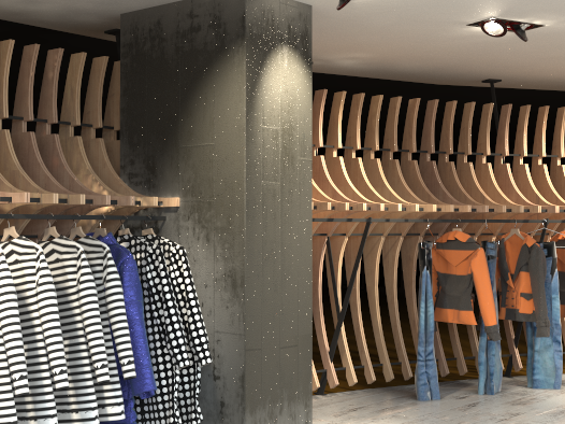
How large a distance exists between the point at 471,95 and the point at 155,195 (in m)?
5.93

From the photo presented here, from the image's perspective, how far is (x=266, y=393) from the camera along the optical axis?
5671mm

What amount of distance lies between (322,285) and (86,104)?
609 inches

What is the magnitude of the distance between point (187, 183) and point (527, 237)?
11.1 ft

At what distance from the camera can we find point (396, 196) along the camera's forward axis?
26.1ft

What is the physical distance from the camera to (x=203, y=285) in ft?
18.9

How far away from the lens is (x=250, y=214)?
5583mm

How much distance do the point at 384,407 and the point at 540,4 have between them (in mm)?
3182

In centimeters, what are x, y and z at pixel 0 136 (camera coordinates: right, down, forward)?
(-173, -46, 582)

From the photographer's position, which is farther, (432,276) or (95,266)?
(432,276)

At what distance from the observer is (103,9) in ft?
20.2

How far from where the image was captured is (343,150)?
18.7 m

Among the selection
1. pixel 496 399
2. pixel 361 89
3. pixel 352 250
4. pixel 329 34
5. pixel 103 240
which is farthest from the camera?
pixel 361 89

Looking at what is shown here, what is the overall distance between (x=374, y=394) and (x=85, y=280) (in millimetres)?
3516

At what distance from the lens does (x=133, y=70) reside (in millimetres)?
6190

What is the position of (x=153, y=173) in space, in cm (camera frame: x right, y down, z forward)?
(-82, -24, 606)

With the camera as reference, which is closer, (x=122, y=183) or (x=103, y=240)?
(x=103, y=240)

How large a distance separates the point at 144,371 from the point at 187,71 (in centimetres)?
186

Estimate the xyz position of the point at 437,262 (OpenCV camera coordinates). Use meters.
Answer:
(1.31, 0.42, 8.02)

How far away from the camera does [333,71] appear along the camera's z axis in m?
8.59

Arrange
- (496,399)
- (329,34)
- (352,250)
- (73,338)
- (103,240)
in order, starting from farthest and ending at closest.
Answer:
(352,250)
(496,399)
(329,34)
(103,240)
(73,338)

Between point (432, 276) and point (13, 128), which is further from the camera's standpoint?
point (432, 276)

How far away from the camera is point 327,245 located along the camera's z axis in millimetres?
7799
